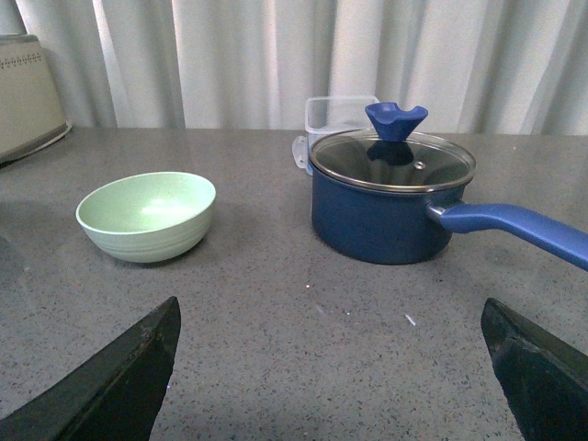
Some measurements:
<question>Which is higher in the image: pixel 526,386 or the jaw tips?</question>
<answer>the jaw tips</answer>
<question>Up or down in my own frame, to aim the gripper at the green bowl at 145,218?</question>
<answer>down</answer>
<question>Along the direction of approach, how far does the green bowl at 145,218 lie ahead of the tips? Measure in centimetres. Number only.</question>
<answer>29.3</answer>
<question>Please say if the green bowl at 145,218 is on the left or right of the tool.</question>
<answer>left</answer>
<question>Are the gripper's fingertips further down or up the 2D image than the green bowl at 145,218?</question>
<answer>down</answer>
